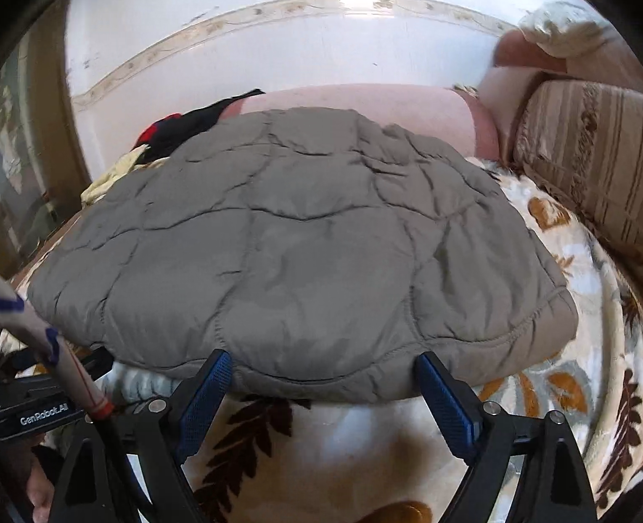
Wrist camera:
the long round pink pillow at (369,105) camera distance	57cm.
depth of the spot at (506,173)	50cm.
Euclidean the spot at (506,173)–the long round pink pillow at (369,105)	39cm.
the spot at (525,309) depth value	11cm.
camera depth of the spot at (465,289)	12cm.
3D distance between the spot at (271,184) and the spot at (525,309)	18cm.
